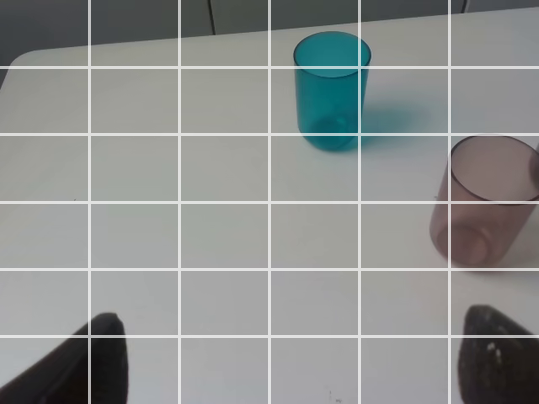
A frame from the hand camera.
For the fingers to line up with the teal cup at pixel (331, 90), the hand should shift 63 mm right.
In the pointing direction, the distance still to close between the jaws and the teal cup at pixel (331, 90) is 328 mm.
